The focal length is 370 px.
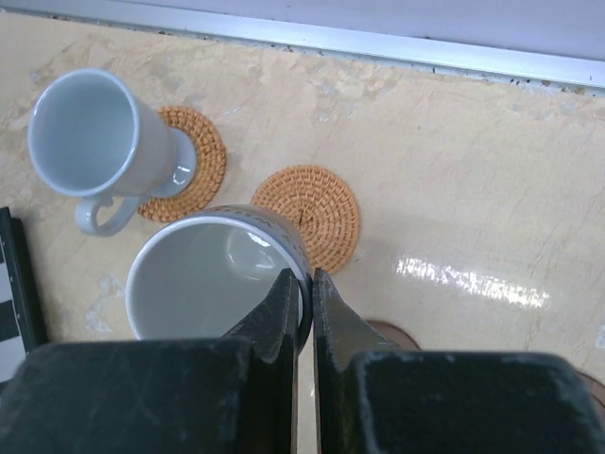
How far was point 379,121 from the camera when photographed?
31.3 centimetres

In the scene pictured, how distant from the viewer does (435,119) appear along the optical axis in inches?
12.00

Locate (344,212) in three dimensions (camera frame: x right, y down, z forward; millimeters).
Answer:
(29, -17, 309)

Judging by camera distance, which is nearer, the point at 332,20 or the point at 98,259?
the point at 332,20

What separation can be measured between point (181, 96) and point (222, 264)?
0.23 metres

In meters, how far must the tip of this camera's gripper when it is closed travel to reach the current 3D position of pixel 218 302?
0.05

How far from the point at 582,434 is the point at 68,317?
0.42 m

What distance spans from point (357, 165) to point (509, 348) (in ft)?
0.95

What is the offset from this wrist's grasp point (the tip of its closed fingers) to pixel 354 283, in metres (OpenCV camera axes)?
(0.038, 0.024, 0.160)

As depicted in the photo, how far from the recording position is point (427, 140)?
0.30 meters

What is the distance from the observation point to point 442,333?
0.29 meters

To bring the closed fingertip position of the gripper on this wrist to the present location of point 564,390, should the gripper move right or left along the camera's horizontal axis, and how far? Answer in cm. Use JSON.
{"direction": "right", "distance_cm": 2.3}

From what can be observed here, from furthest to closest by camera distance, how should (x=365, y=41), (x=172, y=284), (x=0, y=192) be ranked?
1. (x=0, y=192)
2. (x=365, y=41)
3. (x=172, y=284)

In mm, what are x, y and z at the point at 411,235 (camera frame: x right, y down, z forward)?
(83, 2, 303)

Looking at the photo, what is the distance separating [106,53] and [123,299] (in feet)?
0.80

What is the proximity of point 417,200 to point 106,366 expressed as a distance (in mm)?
293

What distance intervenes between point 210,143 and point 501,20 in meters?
0.26

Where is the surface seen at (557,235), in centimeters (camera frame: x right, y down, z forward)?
(19.1, 0.2, 28.4)

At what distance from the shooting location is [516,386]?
3.2 centimetres

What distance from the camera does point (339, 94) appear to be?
1.050ft

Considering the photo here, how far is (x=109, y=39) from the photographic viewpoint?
0.36 meters

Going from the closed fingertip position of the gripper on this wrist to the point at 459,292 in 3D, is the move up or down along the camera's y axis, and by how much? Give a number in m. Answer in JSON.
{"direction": "down", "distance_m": 0.030}

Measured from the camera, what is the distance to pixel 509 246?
28.9 cm

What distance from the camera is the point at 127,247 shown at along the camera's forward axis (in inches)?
13.72

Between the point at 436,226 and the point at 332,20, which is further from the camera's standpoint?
the point at 332,20

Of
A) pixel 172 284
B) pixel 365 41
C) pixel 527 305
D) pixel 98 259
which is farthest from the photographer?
pixel 98 259
